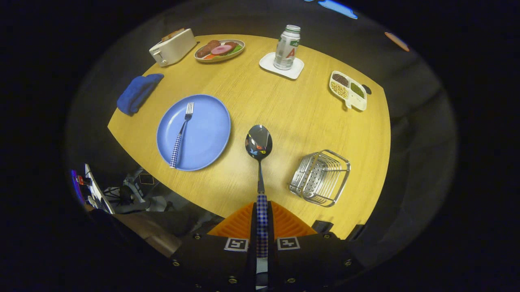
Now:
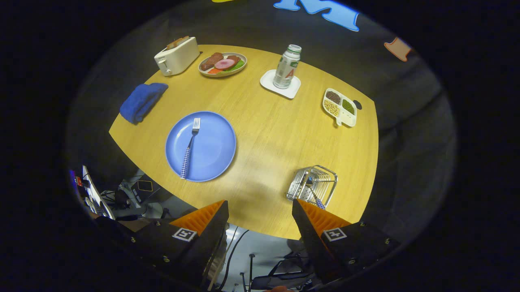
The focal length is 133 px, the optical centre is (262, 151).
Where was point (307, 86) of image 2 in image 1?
[311, 68]
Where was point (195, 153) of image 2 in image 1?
[187, 140]
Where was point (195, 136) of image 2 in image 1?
[188, 122]
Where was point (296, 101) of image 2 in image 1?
[299, 82]
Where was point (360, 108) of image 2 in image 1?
[369, 92]
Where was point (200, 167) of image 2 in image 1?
[192, 154]
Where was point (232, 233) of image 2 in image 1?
hidden
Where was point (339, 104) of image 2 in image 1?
[348, 86]
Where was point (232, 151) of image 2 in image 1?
[227, 134]
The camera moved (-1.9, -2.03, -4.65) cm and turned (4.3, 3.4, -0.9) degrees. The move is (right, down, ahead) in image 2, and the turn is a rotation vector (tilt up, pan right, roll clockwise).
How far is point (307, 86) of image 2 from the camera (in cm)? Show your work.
Match in image 1: (311, 68)
Lens distortion: too large to triangulate
Depth by eye ≈ 45.9 cm
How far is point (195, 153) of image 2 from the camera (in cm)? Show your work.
Match in image 1: (187, 140)
Lens distortion: too large to triangulate
Depth by eye ≈ 32.6 cm
